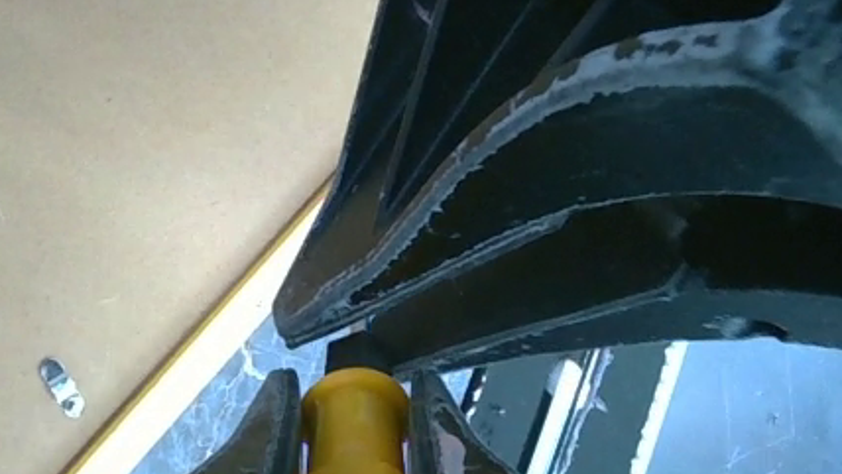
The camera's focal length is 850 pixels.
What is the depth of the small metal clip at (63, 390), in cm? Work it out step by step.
Actual size ≈ 2.4 cm
Edge pixels: (42, 360), (80, 413)
Size in pixels = √((80 - 42)² + (413 - 360)²) = 65 px
Depth = focal length · actual size / size in pixels = 850 · 2.4 / 65 = 31.4 cm
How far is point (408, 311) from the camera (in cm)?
15.9
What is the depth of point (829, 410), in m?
0.556
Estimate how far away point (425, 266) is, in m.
0.128
